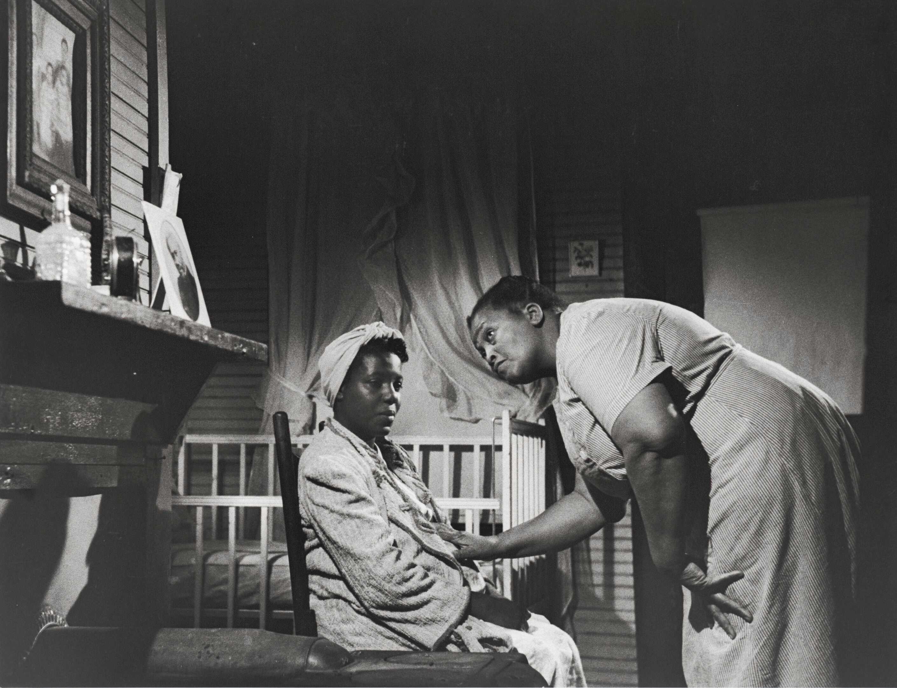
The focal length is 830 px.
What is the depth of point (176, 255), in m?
2.248
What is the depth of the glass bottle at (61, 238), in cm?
165.1
